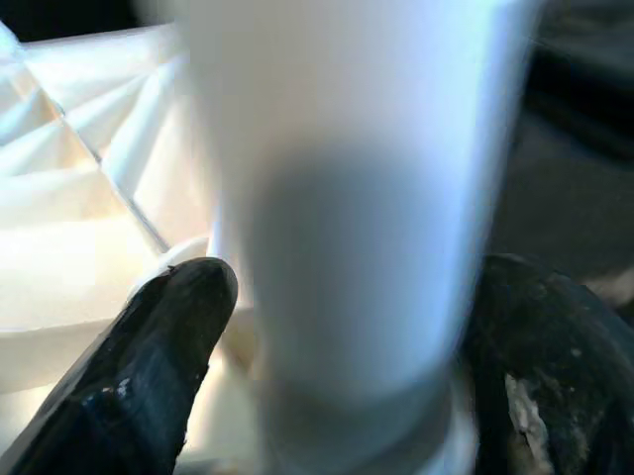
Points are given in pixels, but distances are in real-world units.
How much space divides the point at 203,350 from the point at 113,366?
2.2cm

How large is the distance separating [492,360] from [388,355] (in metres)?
0.019

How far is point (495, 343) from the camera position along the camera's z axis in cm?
7.0

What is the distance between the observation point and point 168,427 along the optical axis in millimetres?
67

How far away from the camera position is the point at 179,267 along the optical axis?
0.086 m

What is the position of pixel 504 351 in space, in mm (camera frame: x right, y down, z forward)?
(32, 21, 69)

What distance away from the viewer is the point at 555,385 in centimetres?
6.1

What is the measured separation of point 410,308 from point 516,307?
0.019 m

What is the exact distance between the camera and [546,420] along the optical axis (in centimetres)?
6.2

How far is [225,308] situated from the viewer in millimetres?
86

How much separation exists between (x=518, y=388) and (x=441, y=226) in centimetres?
3.1

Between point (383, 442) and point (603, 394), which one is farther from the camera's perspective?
point (383, 442)

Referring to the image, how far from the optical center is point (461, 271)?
6.9cm

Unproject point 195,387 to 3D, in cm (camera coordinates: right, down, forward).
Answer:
(-2.4, 3.0, 7.8)

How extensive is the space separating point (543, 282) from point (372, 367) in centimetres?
3.2

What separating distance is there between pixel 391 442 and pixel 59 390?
0.059 meters

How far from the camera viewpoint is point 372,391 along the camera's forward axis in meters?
0.072

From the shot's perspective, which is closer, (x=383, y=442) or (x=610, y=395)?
(x=610, y=395)

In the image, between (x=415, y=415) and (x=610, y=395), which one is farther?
(x=415, y=415)

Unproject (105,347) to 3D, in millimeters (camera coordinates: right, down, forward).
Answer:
(-33, 18, 62)

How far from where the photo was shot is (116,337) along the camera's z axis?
0.209ft
